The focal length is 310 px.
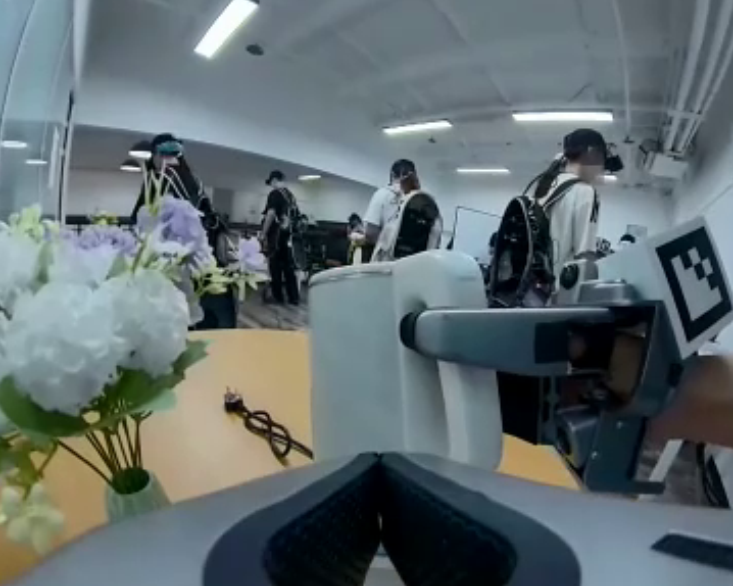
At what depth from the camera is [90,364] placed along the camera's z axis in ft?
0.229

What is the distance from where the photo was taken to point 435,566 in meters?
0.068

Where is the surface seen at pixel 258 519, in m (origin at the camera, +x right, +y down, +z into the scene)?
(-0.026, 0.054, 0.061)

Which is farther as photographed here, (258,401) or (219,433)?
(258,401)

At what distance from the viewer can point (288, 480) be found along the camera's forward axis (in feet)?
0.262

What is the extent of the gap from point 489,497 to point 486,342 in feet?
0.288

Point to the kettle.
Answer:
(370, 354)

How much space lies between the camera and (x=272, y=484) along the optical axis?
7.7 cm

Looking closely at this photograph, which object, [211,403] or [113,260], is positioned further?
[211,403]

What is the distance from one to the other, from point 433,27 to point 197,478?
13.617 ft

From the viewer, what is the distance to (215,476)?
29.0 centimetres

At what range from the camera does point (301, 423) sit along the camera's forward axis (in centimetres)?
41.4

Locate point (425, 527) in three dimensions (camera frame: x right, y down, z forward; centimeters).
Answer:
(1.6, 6.6, 7.2)

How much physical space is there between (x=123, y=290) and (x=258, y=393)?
44.4 centimetres

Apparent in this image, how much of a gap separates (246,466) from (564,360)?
0.342m

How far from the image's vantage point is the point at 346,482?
7.9 centimetres

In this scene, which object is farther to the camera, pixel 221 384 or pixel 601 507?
pixel 221 384

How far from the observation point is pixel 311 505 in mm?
67
